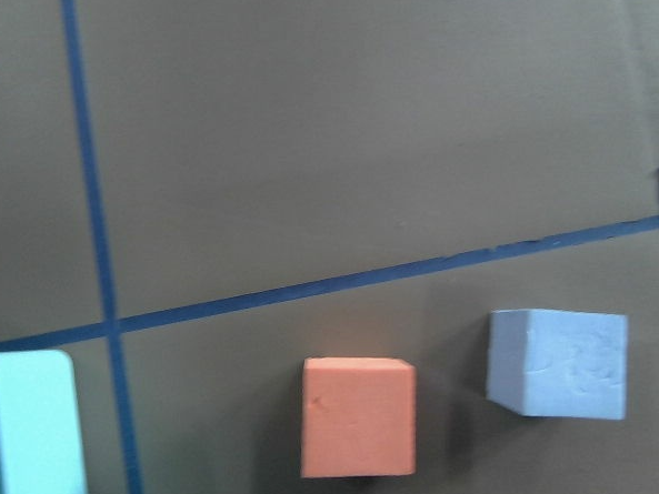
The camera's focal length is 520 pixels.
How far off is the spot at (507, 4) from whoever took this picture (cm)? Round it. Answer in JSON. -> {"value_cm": 39}
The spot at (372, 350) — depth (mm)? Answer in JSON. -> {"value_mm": 357}
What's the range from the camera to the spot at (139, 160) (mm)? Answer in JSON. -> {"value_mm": 360}
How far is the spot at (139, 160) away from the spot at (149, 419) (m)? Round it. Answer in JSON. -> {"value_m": 0.18}
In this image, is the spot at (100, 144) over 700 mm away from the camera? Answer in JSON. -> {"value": false}
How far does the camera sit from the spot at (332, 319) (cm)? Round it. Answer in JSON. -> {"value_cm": 36}
